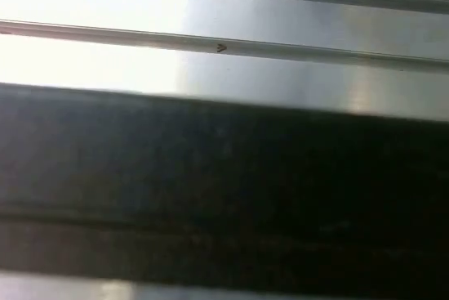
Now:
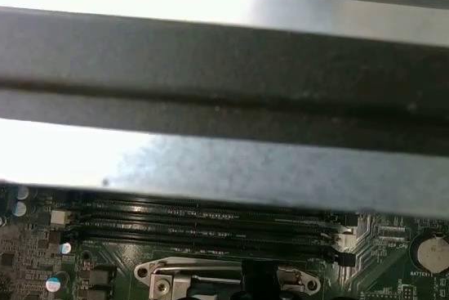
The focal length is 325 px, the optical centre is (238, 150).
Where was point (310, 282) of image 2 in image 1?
out of view
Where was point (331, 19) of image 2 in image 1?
[337, 26]
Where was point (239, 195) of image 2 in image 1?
out of view
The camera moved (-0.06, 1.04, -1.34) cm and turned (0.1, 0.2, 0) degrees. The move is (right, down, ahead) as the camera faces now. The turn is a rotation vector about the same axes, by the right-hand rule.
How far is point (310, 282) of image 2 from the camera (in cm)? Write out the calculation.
Match in image 1: out of view, so can't triangulate
Depth by eye ≈ 17.9 cm
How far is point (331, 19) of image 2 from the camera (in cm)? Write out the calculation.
Match in image 1: (337, 26)
Lens distortion: small
Without the rotation = (337, 26) rotated by (-0.1, -0.2, 0) degrees = (336, 27)
Disparity in y = 27 - 19 = 8 px, too small to triangulate
Depth by eye ≈ 21.8 cm
